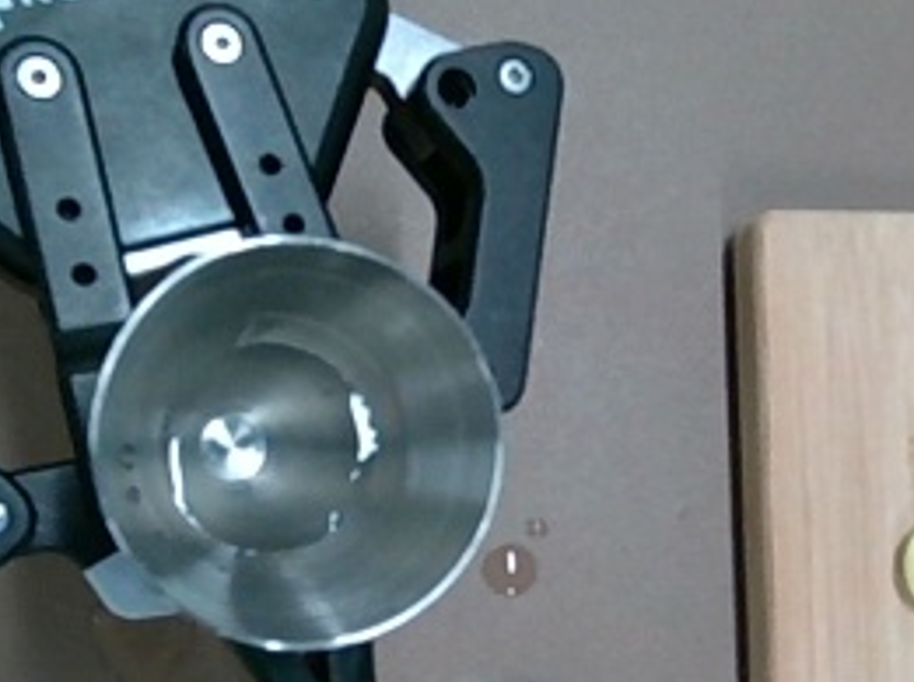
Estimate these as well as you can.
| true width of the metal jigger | 4.6 centimeters |
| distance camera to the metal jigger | 16.8 centimeters |
